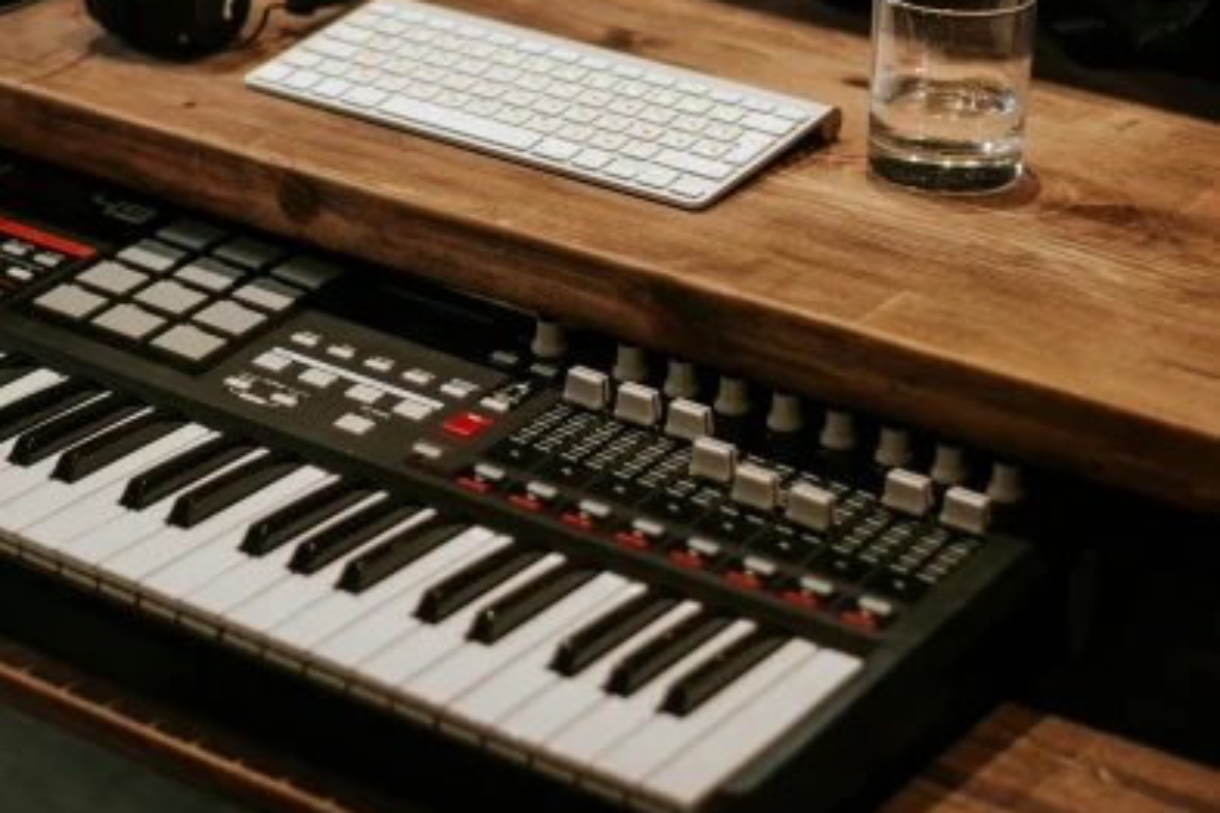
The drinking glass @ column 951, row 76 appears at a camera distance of 7.5 feet.
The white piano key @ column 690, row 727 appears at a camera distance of 6.5 feet.
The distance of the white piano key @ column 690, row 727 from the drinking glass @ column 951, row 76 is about 1.5 feet.
